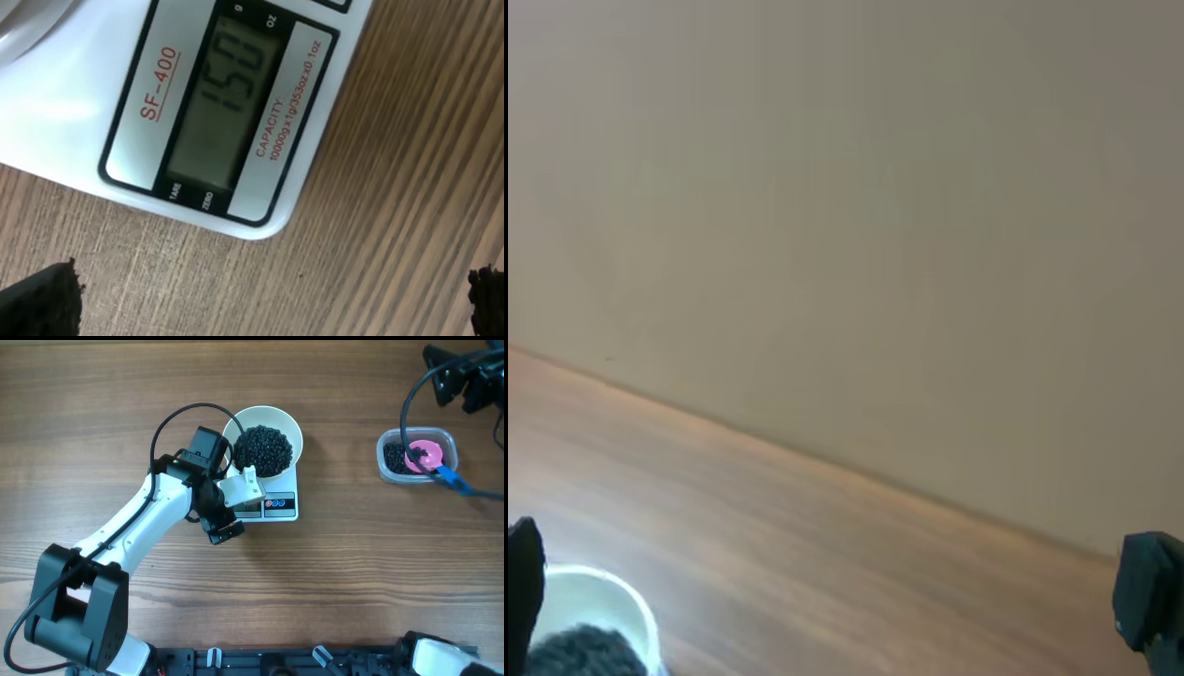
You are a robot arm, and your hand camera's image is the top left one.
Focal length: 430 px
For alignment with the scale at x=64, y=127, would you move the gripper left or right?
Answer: Compared with the jaws, the scale at x=64, y=127 is off to the left.
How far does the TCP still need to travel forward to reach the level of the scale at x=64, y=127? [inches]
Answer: Looking down the gripper's axis, the fingertips are behind the scale at x=64, y=127 by 1.7 in.
